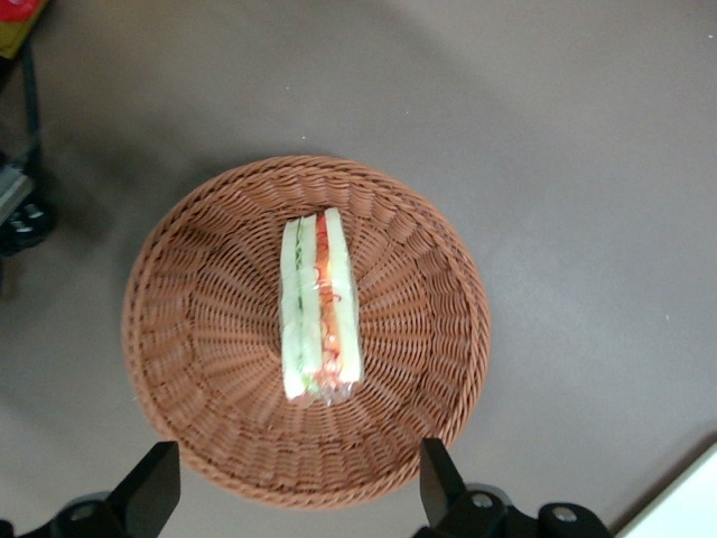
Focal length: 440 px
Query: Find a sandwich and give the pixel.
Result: (x=319, y=308)
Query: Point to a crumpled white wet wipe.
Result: crumpled white wet wipe not found
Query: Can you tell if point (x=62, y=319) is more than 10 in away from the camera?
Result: yes
